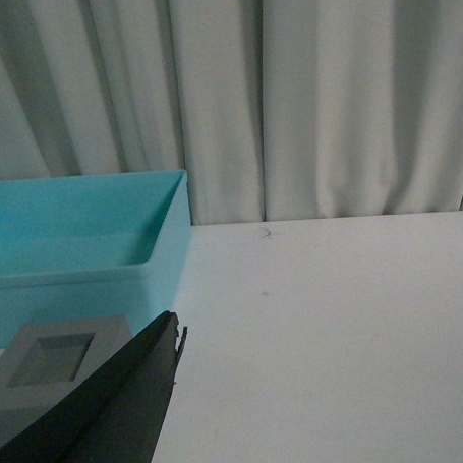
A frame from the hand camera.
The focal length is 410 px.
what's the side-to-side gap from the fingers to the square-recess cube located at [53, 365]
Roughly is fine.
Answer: 0.21 m to the left
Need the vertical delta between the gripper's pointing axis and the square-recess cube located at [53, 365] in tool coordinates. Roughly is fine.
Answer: 0.21 m down
